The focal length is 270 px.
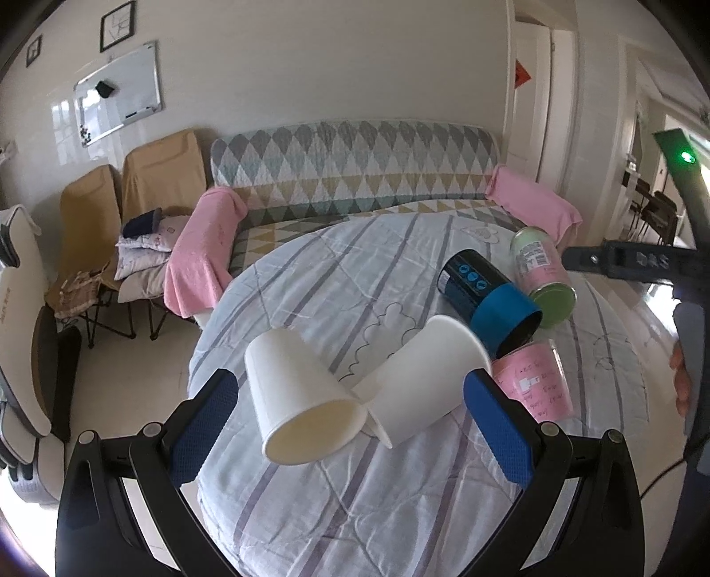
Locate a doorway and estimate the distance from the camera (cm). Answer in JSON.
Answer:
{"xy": [533, 111], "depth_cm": 171.6}

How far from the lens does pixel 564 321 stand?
0.853 ft

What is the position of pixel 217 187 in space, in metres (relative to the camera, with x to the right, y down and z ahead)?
(-0.591, -0.473, 1.068)

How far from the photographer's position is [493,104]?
4.262 ft

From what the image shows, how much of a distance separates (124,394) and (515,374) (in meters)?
1.48

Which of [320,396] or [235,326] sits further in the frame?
[235,326]

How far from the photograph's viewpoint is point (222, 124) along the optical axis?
1.07 meters

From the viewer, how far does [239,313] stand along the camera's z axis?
28.8cm

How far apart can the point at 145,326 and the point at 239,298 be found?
137.6cm

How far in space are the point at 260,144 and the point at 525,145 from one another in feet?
7.99

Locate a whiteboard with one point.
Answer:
(117, 100)

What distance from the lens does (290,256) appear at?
36.6 cm

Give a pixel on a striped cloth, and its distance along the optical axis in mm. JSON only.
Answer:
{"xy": [355, 510], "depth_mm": 142}

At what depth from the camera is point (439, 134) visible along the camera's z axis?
1240 millimetres

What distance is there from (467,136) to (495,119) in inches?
16.95

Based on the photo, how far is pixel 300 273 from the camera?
0.34m

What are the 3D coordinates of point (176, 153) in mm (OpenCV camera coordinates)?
(-849, -686, 1025)

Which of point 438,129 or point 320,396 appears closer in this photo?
point 320,396

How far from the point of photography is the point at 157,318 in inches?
48.54

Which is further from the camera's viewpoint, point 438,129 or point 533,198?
point 438,129
